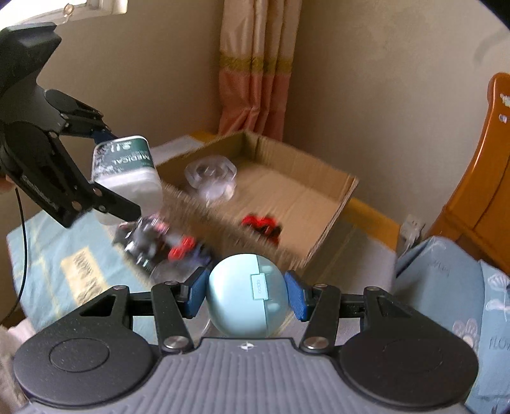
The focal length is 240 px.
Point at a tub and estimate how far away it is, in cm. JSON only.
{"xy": [126, 172], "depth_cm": 17.8}
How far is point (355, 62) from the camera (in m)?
0.679
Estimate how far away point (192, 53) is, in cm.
62.3
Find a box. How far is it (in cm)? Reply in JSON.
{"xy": [331, 194], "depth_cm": 42.7}
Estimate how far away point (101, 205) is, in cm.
14.9
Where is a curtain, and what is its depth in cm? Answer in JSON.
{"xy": [255, 63], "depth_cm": 61.9}
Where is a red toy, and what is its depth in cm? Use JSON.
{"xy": [261, 226], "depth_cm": 27.9}
